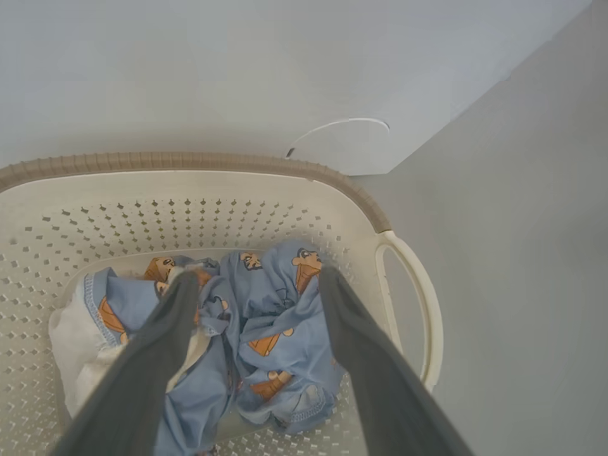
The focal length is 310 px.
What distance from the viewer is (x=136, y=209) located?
9.24 inches

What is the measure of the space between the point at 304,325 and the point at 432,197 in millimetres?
306

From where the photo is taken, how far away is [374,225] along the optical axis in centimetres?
24.8

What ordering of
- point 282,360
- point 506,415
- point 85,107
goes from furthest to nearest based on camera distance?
point 506,415, point 282,360, point 85,107

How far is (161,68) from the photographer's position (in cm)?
16.4

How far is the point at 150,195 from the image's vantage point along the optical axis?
224mm

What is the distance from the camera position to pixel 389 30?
183 millimetres

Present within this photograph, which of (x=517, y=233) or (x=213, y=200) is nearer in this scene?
(x=213, y=200)

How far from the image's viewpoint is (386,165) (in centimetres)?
39.8

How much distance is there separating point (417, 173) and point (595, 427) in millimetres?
401

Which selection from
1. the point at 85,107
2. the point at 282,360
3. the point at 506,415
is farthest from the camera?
the point at 506,415

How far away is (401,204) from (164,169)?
0.327 metres

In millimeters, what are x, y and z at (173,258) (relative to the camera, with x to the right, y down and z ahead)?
(-134, 32, 304)

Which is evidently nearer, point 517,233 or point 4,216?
point 4,216

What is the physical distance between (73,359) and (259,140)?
248 millimetres

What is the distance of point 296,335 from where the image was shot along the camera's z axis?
0.240 meters

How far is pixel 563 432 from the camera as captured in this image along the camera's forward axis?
1.320 ft

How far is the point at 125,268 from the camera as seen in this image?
0.294 metres

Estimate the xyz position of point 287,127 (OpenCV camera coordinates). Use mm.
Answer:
(-14, -84, 256)

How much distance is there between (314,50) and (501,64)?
0.155 meters

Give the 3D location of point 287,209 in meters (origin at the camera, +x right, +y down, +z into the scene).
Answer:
(-0.015, -0.016, 0.277)

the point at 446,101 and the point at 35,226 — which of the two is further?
the point at 446,101

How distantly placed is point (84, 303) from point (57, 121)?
0.149m
